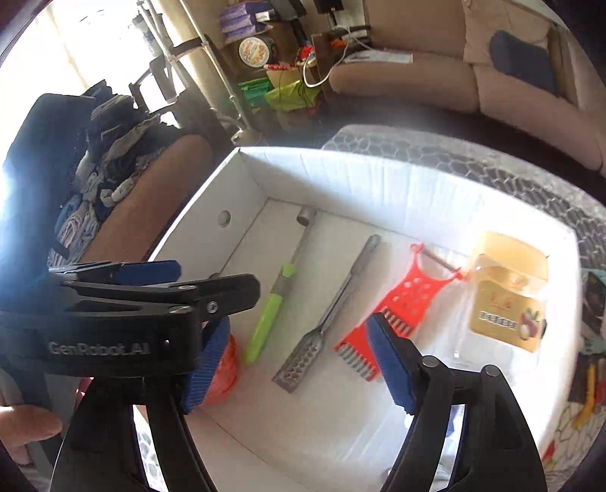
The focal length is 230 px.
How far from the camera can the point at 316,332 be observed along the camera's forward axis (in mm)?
225

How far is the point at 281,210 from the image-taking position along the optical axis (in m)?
0.325

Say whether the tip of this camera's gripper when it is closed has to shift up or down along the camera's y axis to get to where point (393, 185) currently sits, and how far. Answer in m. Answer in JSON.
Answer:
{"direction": "up", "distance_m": 0.100}

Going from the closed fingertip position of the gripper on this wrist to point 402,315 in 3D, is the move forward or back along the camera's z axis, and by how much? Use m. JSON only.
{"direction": "forward", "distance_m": 0.068}

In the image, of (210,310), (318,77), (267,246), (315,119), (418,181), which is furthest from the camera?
(315,119)

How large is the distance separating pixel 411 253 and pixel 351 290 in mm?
79

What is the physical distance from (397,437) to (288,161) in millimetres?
308

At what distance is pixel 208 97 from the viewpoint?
3.765ft

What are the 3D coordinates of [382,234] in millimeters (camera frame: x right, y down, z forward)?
(99, -19, 260)

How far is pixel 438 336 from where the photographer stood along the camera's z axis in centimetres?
18.6

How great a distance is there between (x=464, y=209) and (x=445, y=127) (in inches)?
29.45

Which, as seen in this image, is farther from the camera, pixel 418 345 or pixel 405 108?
pixel 405 108

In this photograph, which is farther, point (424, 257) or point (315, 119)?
point (315, 119)

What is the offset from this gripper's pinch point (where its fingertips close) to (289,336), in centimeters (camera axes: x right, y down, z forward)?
(-1.0, 5.3, 10.4)

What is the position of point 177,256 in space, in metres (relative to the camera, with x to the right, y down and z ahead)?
(-0.140, 0.006, 0.245)

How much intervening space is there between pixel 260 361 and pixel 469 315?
0.668 feet

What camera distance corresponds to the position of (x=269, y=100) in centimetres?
106.0

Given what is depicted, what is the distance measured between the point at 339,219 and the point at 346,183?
6.0cm

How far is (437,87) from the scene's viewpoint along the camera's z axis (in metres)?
0.558

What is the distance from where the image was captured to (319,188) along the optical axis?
26.9 cm

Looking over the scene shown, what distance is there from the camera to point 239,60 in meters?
1.156

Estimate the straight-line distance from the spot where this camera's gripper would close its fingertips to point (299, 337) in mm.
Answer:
113

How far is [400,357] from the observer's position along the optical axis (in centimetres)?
7.7

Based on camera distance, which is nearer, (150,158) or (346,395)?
(346,395)

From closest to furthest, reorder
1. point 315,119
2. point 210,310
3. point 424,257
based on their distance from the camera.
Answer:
point 210,310 → point 424,257 → point 315,119

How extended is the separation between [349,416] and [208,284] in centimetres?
18.6

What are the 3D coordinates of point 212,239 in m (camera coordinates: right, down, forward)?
(-0.109, -0.015, 0.284)
